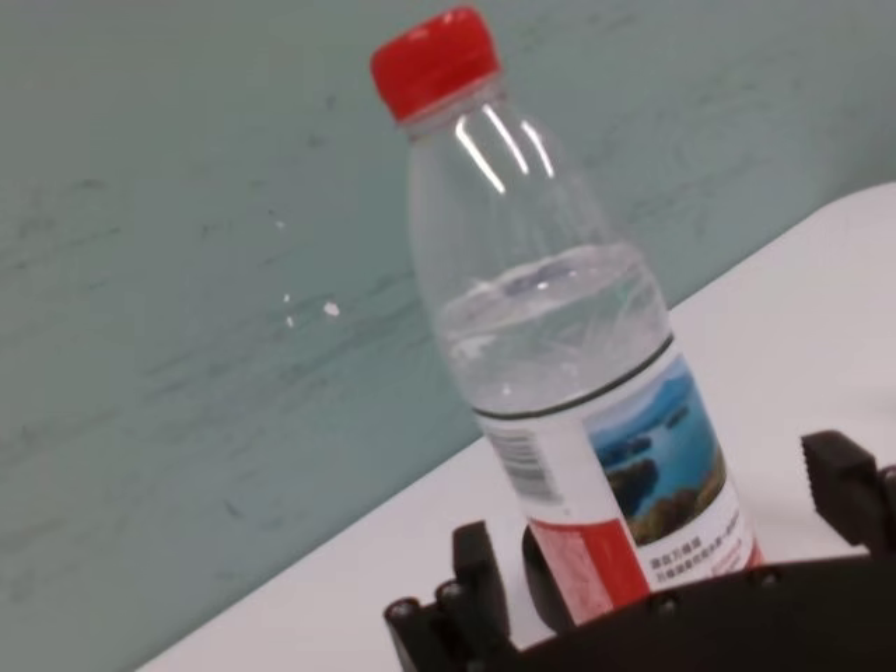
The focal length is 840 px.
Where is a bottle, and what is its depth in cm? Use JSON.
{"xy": [549, 315], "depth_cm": 21.4}
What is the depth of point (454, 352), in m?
0.235
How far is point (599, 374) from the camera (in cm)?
21.8
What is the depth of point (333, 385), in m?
0.512
